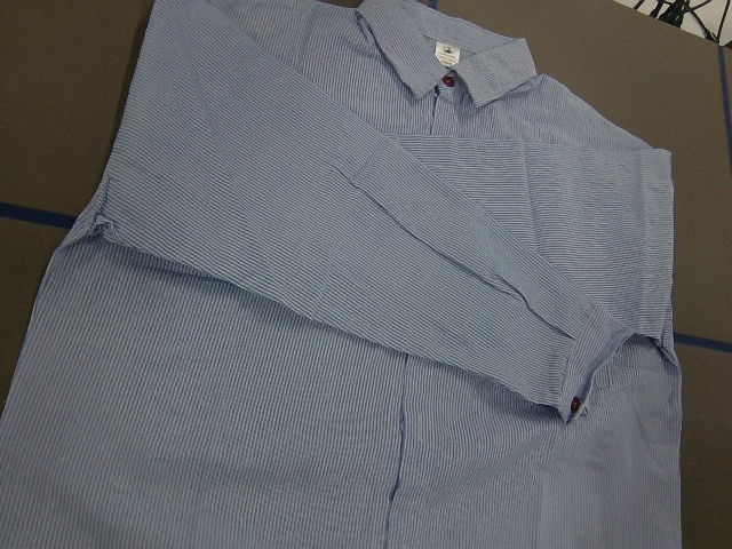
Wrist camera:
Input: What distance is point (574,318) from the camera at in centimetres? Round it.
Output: about 48 centimetres
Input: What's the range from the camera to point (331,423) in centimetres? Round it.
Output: about 39 centimetres
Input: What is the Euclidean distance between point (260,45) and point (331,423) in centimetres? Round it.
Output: about 32 centimetres
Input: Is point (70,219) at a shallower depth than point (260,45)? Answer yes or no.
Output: yes
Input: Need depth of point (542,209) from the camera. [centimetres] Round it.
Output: about 51 centimetres
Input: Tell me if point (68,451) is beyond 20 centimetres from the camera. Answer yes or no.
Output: yes
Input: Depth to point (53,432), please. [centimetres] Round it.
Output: about 34 centimetres
